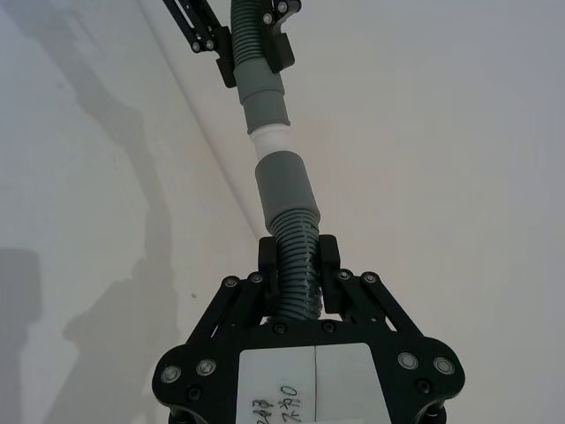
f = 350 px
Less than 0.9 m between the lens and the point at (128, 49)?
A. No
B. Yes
B. Yes
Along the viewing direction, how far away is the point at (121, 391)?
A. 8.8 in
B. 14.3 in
A. 8.8 in
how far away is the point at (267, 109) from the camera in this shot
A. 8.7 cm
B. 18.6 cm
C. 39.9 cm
B. 18.6 cm
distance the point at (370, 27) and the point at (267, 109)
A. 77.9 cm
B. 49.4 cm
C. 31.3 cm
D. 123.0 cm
C. 31.3 cm
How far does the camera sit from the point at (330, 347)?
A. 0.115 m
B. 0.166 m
A. 0.115 m
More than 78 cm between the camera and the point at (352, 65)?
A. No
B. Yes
A. No
